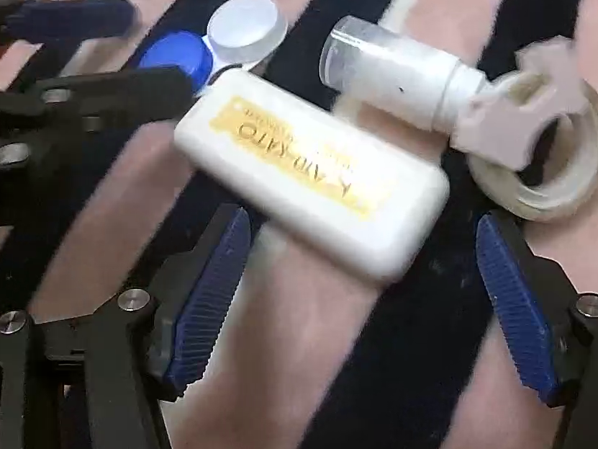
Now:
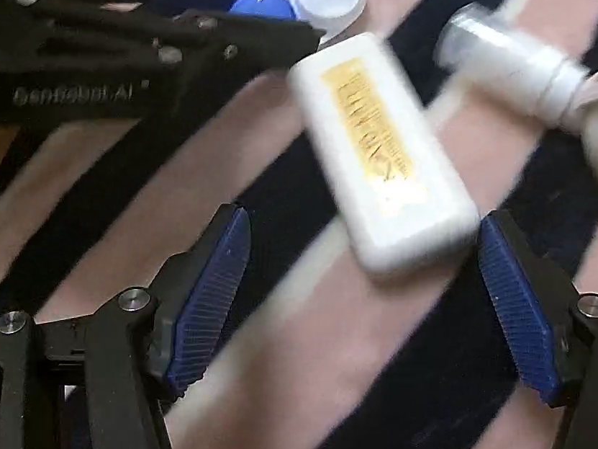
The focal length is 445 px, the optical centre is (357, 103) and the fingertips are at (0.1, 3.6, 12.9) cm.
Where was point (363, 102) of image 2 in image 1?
[273, 132]
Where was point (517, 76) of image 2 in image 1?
[408, 90]
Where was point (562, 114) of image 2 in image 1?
[459, 130]
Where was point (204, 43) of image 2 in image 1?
[57, 121]
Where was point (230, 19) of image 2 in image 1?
[90, 83]
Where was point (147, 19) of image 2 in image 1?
out of view
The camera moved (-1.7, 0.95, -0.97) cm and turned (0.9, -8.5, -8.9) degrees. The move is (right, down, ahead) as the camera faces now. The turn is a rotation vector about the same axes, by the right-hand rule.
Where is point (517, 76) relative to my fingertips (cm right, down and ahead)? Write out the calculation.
In image 1: (408, 90)
Lens distortion: too large to triangulate
Estimated depth ≈ 13.6 cm
Right of the camera ≈ 5.1 cm
Down from the camera ≈ -0.8 cm
From the fingertips = (right, down, depth) − fingertips = (5.1, -0.8, 13.6) − (0.1, 3.6, 12.9) = (5.0, -4.4, 0.7) cm
Would closing now pinch that exact spot? no
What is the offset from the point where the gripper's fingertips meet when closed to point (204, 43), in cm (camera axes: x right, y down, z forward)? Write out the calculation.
In image 1: (57, 121)
Lens distortion: too large to triangulate
Estimated depth ≈ 13.0 cm
Right of the camera ≈ -4.7 cm
Down from the camera ≈ -1.8 cm
From the fingertips = (right, down, depth) − fingertips = (-4.7, -1.8, 13.0) − (0.1, 3.6, 12.9) = (-4.8, -5.4, 0.1) cm
Would closing now pinch that exact spot? no
